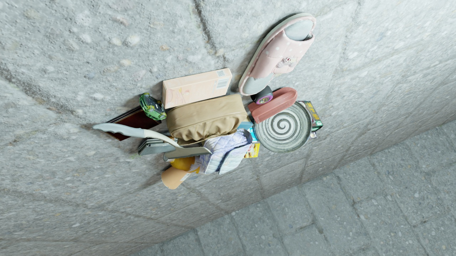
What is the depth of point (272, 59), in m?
0.728
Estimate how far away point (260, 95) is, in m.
0.879
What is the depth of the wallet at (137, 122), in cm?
80.1
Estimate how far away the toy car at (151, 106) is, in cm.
74.2
